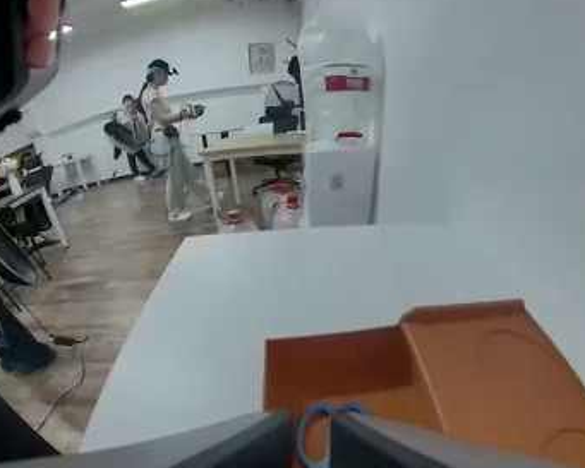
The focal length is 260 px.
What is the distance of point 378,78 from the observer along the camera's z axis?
0.887 meters

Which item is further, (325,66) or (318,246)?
(325,66)

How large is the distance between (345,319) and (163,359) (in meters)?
0.219

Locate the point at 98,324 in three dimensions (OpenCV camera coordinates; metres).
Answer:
(-1.269, 0.536, 1.402)

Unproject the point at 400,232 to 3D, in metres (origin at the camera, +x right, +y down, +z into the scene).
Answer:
(0.209, -0.008, 0.484)

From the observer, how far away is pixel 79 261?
216.1cm

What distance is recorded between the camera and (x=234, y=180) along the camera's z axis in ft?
9.561

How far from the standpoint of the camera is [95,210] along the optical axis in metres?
3.486

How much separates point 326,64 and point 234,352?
0.971m

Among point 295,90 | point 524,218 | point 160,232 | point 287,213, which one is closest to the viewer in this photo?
point 524,218

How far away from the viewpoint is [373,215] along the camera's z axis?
1070mm

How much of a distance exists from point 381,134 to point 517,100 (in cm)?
64.7

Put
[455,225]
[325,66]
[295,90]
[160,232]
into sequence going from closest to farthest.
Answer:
[455,225], [325,66], [160,232], [295,90]

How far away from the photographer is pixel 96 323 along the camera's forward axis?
4.652ft

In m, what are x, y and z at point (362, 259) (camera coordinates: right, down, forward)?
(0.113, 0.040, 0.408)

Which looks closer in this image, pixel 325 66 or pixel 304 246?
pixel 304 246

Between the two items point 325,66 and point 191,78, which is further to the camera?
point 191,78

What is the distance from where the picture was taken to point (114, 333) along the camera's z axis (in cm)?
133.4

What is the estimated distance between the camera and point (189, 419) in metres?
0.191

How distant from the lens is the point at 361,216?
1.077m

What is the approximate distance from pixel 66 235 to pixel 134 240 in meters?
1.382

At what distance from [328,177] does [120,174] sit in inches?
211.98

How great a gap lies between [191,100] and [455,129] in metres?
4.880
